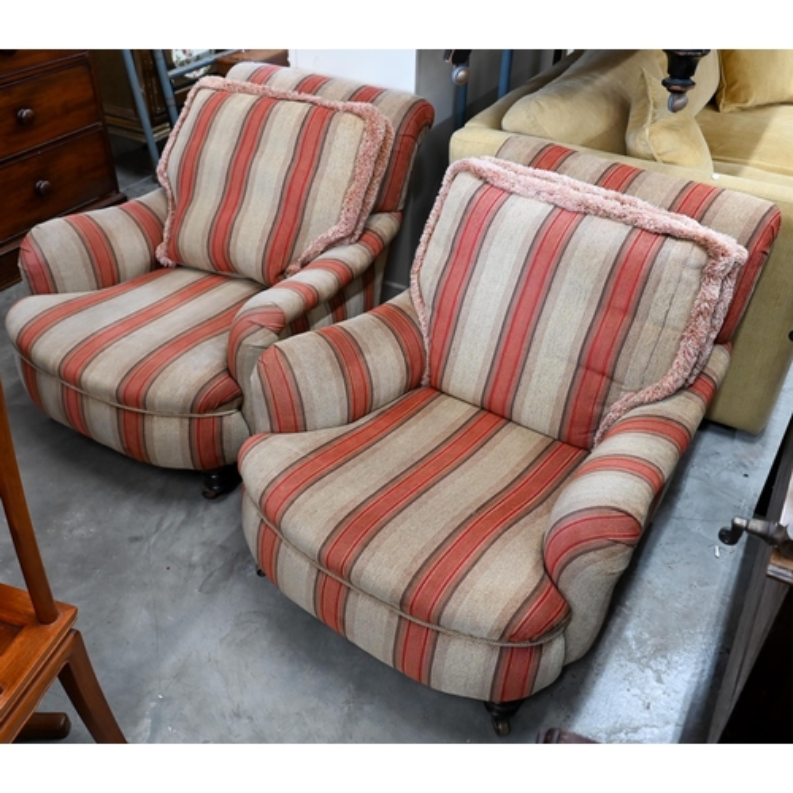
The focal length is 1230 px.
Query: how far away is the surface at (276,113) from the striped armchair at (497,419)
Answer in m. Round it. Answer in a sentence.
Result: The actual distance between the striped armchair at (497,419) and the surface at (276,113) is close to 0.9 m.
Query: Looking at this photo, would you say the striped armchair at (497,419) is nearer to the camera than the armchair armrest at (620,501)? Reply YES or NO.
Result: NO
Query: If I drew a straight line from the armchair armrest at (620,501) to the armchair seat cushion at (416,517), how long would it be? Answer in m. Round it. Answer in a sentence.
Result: The 3D distance between the armchair armrest at (620,501) and the armchair seat cushion at (416,517) comes to 0.4 m.
